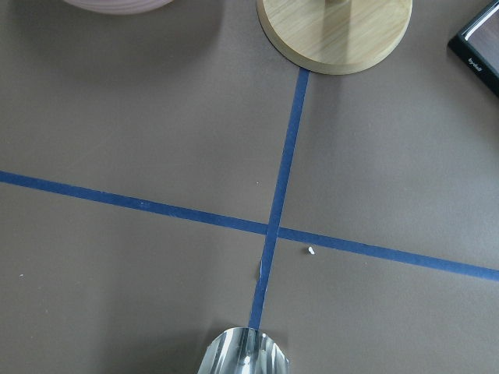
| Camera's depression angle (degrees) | 85 |
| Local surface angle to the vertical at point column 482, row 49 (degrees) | 76 |
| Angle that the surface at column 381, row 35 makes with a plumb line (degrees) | 87 |
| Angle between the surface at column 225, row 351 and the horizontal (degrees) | 27 |
